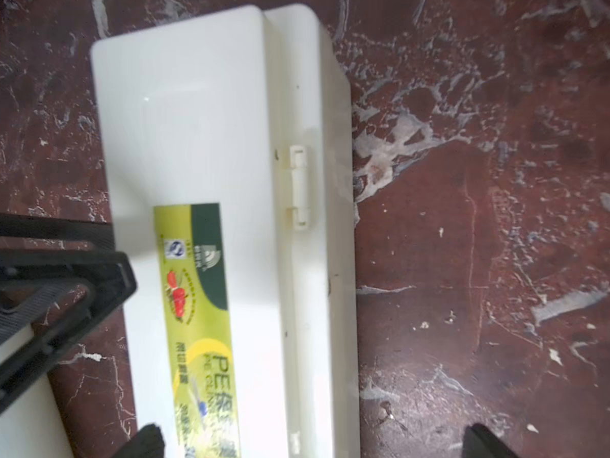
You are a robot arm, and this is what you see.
Range to the spot at pixel (121,410)?
a. 0.154 m b. 0.283 m c. 0.521 m
-> b
Is the spot at pixel (458,45) farther from the camera than the spot at pixel (298,156), or is it the other way around?
a. the spot at pixel (298,156) b. the spot at pixel (458,45)
-> b
Between the spot at pixel (18,264) and the spot at pixel (534,379), what's closest to the camera?
a. the spot at pixel (18,264) b. the spot at pixel (534,379)
-> a
Guess how far the spot at pixel (299,55) is from the lens.
a. 0.033 m b. 0.128 m c. 0.251 m d. 0.065 m
-> b
Checking: how far is the spot at pixel (595,324) from my camera right now?
a. 0.168 m b. 0.263 m c. 0.107 m
-> a
The spot at pixel (595,324) from the spot at pixel (534,379), distance?
a. 0.062 m b. 0.097 m c. 0.026 m d. 0.040 m
-> d
Distance of the spot at pixel (299,55) relative to the spot at pixel (18,264)?
a. 0.056 m b. 0.014 m c. 0.111 m d. 0.028 m
-> c
